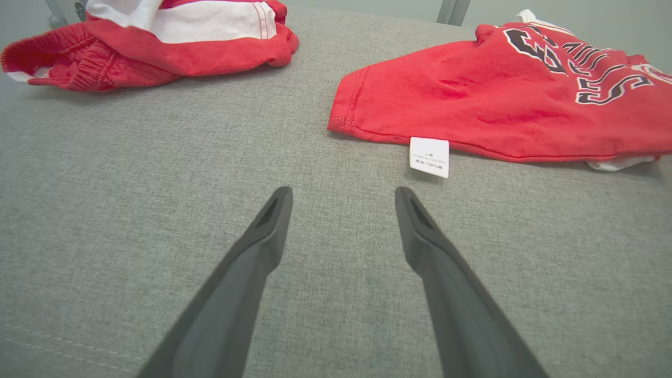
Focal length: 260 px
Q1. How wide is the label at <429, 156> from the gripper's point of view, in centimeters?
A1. 2.7 cm.

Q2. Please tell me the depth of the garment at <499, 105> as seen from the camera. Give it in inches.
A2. 7.9 in.

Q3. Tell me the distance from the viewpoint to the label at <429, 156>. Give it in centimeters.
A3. 17.1 cm.

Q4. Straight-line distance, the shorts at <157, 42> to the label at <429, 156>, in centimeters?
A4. 22.2 cm.

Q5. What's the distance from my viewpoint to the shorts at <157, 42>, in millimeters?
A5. 192 mm.

